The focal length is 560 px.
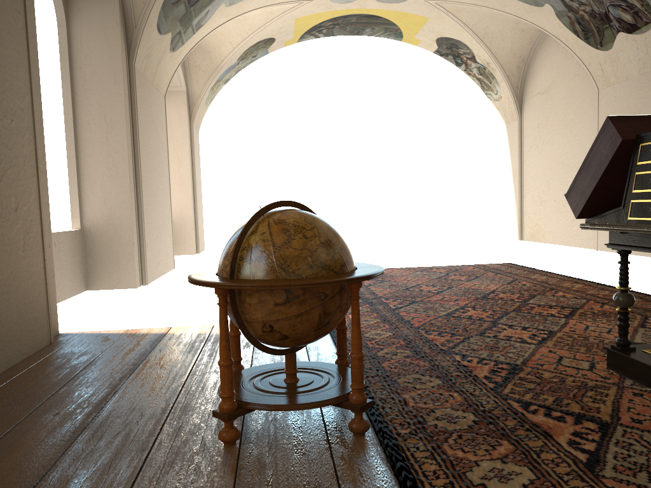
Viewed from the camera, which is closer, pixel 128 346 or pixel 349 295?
pixel 349 295

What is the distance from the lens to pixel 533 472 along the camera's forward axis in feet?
9.28

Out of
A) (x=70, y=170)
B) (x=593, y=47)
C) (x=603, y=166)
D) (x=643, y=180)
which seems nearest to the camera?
(x=643, y=180)

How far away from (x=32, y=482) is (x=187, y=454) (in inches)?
31.4

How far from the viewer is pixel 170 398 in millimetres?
4218

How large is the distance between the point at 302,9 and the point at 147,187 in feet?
28.0

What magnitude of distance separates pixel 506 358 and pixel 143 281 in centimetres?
789

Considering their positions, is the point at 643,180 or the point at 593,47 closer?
the point at 643,180

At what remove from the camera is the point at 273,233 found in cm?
337

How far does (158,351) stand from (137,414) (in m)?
1.82

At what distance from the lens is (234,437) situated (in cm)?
332

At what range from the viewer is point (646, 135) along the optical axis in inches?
148

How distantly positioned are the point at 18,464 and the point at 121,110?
8.26 meters

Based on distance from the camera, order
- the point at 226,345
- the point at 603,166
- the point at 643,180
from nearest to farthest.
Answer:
1. the point at 226,345
2. the point at 643,180
3. the point at 603,166

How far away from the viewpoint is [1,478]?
9.91 ft

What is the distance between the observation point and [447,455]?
10.0 ft

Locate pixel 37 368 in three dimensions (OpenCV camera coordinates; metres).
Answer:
(-2.65, 1.04, 5.20)

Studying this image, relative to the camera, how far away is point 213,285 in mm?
3225

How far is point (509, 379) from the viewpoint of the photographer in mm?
4336

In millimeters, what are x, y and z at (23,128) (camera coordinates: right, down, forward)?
(-3086, -1302, 5766)

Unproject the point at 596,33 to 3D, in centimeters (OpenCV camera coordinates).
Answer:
(654, -537, 1363)

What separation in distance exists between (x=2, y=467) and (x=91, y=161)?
8.05 metres

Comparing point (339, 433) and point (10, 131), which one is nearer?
point (339, 433)
